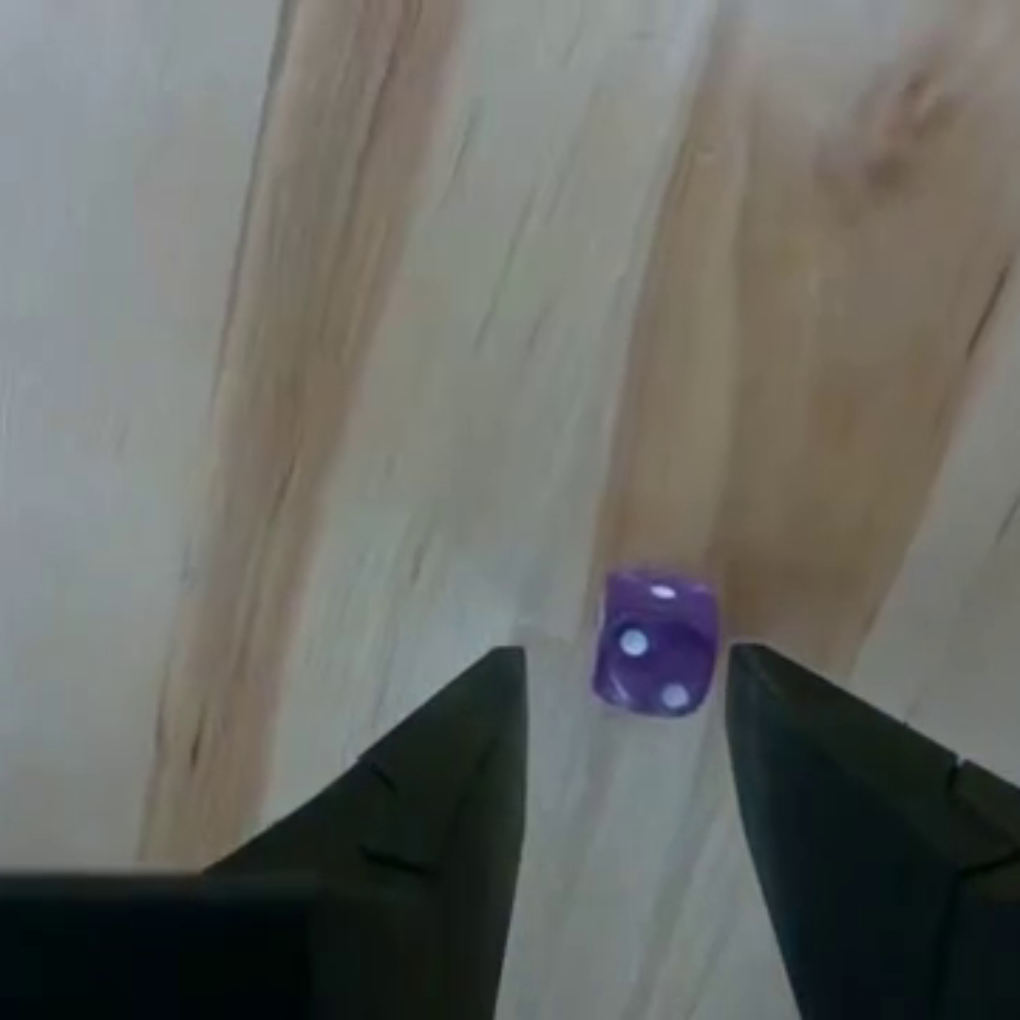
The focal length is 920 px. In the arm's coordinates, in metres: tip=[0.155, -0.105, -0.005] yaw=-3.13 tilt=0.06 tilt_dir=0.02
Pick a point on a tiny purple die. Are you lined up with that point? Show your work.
Tiny purple die: pixel (658, 636)
Going straight down, the gripper lands at: (633, 676)
Gap right in the image ≈ 0.003 m
Gap up in the image ≈ 0.005 m
Image right, in the arm's axes = (cos(yaw), sin(yaw)) = (cos(-3.13), sin(-3.13)) = (-1.000, -0.012)
Image up, in the arm's axes = (-sin(yaw), cos(yaw)) = (0.012, -1.000)
Move = gap right × image right + gap up × image up = 0.003 × (-1.000, -0.012) + 0.005 × (0.012, -1.000) = (-0.003, -0.005) m
Target = tip + move = (0.155, -0.105) + (-0.003, -0.005) = (0.152, -0.110) m
Length of the move = √((-0.003)² + (-0.005)²) = 0.006 m
Lined up (within 0.02 m)? 0.006 < 0.02, so yes
